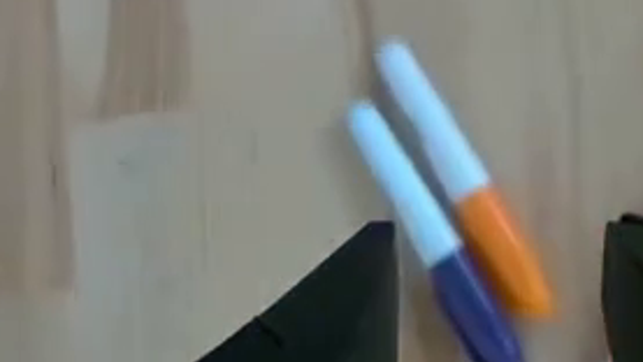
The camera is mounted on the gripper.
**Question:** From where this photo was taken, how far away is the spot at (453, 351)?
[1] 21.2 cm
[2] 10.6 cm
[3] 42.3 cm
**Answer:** 1

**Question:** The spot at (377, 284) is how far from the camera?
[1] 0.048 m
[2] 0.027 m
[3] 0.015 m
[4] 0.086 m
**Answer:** 4

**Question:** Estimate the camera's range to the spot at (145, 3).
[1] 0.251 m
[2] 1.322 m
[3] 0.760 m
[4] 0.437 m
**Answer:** 1

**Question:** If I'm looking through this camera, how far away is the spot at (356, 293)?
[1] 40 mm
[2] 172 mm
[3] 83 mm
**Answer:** 3

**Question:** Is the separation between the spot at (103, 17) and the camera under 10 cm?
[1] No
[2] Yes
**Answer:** 1

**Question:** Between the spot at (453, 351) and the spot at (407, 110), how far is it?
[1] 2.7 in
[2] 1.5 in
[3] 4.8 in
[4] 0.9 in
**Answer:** 1

